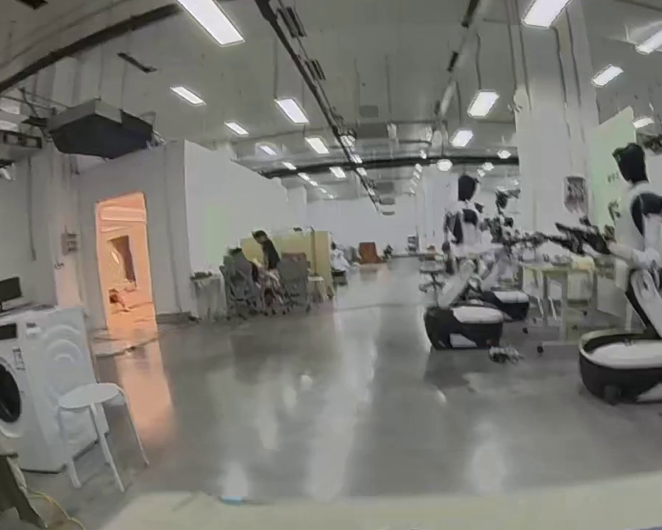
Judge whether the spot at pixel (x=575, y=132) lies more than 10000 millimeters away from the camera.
no

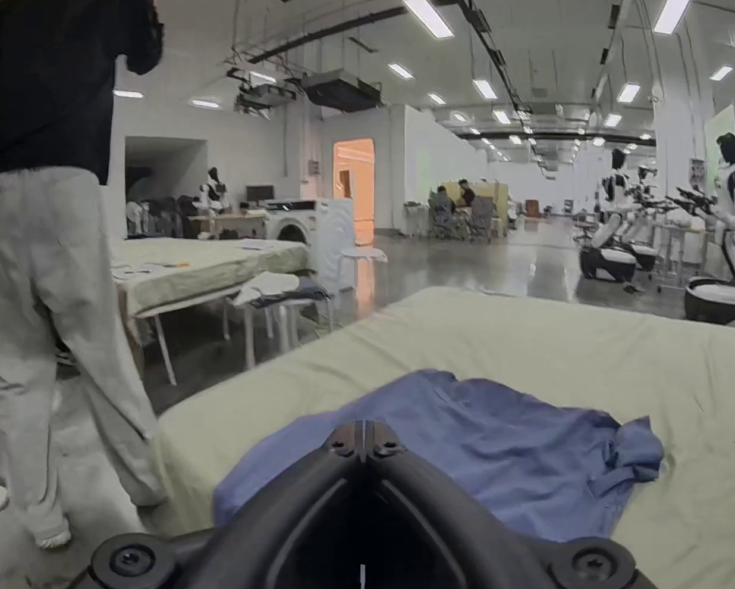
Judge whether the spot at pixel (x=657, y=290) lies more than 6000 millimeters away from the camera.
no

